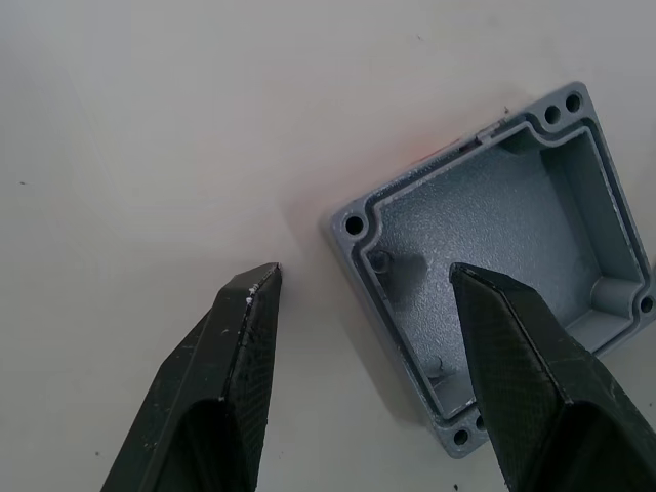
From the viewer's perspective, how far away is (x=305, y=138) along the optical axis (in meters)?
0.105

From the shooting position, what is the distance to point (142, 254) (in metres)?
0.098

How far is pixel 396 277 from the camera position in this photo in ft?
0.348

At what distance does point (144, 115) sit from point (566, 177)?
116mm

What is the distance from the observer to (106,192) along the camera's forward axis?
9.6 cm

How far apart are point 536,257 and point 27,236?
13.3cm

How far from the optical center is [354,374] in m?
0.110

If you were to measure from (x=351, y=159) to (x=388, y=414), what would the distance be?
2.81 inches

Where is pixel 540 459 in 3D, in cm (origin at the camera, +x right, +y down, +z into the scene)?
(3.3, 3.3, 6.1)

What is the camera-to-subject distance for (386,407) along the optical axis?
11.2 centimetres

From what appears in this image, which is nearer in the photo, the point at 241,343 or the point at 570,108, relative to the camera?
the point at 241,343

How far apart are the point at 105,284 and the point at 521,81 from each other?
0.408 feet

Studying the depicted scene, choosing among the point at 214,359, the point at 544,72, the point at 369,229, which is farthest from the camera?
the point at 544,72

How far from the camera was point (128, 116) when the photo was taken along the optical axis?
3.81 inches

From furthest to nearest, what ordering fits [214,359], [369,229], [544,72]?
[544,72] > [369,229] > [214,359]

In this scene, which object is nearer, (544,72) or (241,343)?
(241,343)

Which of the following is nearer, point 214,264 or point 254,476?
point 254,476

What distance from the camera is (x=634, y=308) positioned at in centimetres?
11.0

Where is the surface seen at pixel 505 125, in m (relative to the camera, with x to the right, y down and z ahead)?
(0.043, -0.029, 0.097)

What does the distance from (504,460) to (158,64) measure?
0.374 ft

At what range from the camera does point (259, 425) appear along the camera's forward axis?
0.238 feet

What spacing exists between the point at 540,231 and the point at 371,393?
0.219 feet

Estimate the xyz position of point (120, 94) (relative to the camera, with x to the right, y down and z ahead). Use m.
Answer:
(-0.050, -0.036, 0.096)
